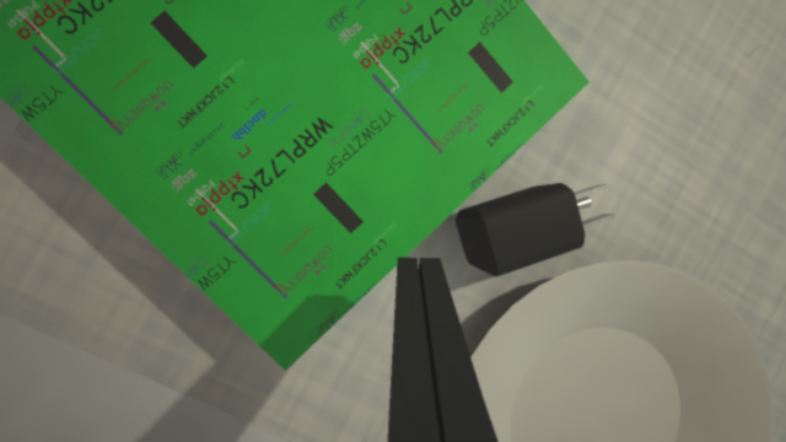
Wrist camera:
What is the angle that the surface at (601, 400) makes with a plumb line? 90°.
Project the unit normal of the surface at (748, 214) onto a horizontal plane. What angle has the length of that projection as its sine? 0°.
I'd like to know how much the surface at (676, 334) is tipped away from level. 26°.
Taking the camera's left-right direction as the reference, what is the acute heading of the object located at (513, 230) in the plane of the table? 17°.
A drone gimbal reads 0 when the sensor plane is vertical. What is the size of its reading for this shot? 83°.
